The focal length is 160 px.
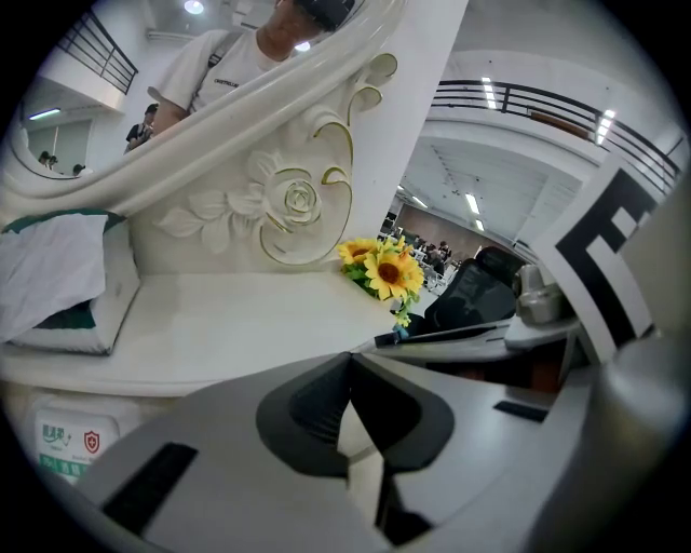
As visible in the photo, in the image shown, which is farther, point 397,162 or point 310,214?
point 397,162

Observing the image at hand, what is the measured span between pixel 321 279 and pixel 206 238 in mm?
153

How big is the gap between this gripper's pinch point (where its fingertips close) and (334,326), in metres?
0.058

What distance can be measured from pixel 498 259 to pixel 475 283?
21.2cm

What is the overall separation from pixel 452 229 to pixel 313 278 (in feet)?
16.859

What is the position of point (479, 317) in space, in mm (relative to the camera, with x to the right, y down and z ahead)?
(805, 254, 821)

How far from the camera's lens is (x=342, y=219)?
0.709ft

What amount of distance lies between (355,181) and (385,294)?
0.183 meters

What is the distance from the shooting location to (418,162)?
10.008 feet

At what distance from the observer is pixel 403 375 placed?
0.074 metres

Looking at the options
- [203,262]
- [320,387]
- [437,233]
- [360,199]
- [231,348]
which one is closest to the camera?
[320,387]

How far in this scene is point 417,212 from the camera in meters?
4.653

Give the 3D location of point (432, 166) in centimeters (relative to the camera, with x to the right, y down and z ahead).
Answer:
(185.0, -238.3, 295.4)

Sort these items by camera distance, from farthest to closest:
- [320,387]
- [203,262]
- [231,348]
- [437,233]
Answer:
[437,233], [203,262], [231,348], [320,387]

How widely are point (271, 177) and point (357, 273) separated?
0.176 m

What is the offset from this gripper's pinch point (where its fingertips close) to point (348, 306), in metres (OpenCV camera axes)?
(-0.007, -0.014, 0.096)

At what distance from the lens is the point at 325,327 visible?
158 mm

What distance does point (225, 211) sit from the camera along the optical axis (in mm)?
129

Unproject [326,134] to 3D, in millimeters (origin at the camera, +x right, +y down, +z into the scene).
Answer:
(-22, -149, 140)

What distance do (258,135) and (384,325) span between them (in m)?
0.239

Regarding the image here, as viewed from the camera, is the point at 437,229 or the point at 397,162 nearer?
the point at 397,162

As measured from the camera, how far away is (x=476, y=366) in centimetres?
6.1

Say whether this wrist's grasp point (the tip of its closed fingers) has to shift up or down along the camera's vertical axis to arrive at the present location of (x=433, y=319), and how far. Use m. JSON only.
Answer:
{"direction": "down", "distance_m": 0.260}

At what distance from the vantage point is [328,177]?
6.86 inches

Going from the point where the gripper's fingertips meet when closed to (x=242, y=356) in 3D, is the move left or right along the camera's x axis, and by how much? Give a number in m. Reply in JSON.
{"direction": "left", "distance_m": 0.082}

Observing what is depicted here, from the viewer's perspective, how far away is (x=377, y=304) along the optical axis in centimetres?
23.5

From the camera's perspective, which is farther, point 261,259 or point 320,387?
point 261,259
